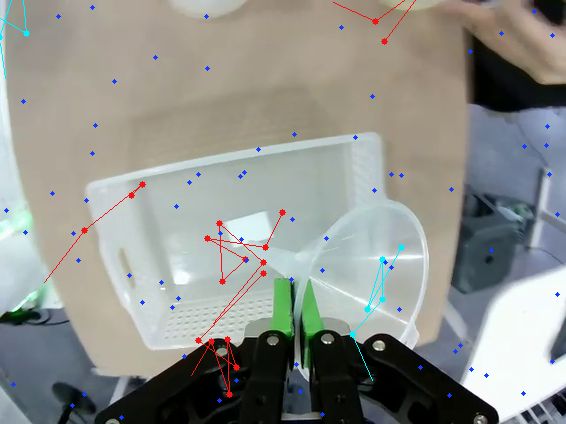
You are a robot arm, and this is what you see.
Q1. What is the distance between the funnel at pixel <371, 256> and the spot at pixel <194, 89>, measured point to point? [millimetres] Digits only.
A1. 258

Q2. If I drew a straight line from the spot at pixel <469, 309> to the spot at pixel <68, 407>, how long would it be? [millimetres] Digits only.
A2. 2672

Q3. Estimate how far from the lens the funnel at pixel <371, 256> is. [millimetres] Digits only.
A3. 182

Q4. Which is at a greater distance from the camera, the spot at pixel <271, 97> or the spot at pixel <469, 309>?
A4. spot at pixel <469, 309>

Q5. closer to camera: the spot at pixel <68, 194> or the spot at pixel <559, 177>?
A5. spot at pixel <68, 194>

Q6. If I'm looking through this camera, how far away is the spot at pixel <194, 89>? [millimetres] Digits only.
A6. 317

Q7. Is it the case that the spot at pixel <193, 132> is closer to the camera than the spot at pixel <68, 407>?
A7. Yes.

